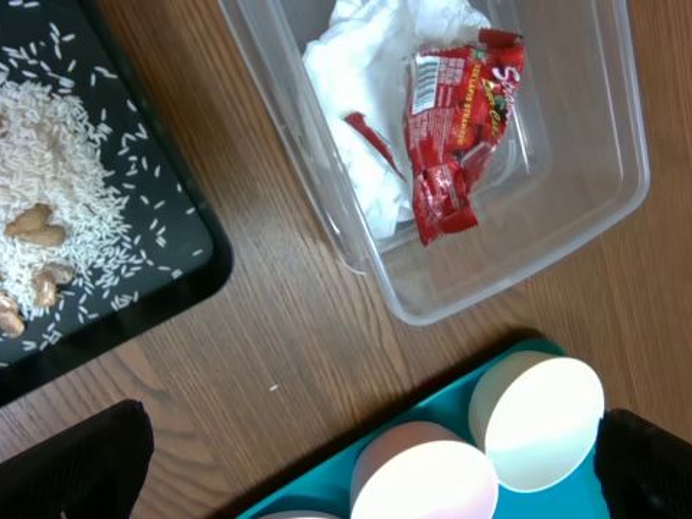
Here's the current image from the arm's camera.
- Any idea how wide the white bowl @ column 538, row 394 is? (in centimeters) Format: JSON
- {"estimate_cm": 11.3}
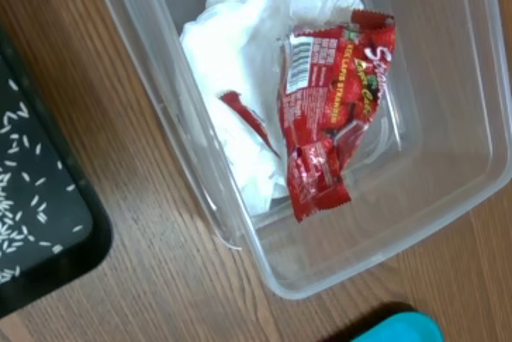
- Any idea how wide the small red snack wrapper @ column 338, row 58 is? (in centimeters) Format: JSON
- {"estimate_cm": 6.1}
